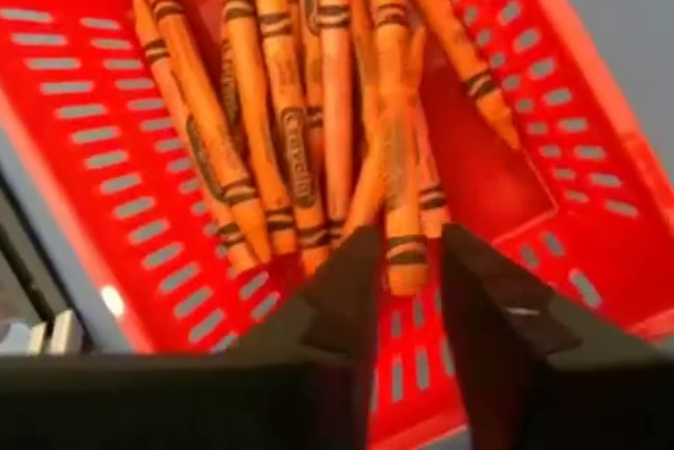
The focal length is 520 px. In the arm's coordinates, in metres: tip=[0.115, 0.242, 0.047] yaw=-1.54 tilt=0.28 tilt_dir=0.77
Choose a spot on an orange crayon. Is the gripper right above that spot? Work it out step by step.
Orange crayon: at (241, 195)
Spot straight below the gripper: (422, 218)
Error right in the picture ≈ -0.050 m
Error up in the picture ≈ 0.005 m
Picture right, in the arm's axes = (cos(yaw), sin(yaw)) = (cos(-1.54), sin(-1.54)) = (0.031, -1.000)
Picture up, in the arm's axes = (-sin(yaw), cos(yaw)) = (1.000, 0.031)
Move = error right × picture right + error up × picture up = -0.050 × (0.031, -1.000) + 0.005 × (1.000, 0.031) = (0.003, 0.050) m
Target = tip + move = (0.115, 0.242) + (0.003, 0.050) = (0.118, 0.292) m
Length of the move = √(0.003² + 0.050²) = 0.050 m
Lined up (within 0.02 m)? 0.050 ≥ 0.02, so no
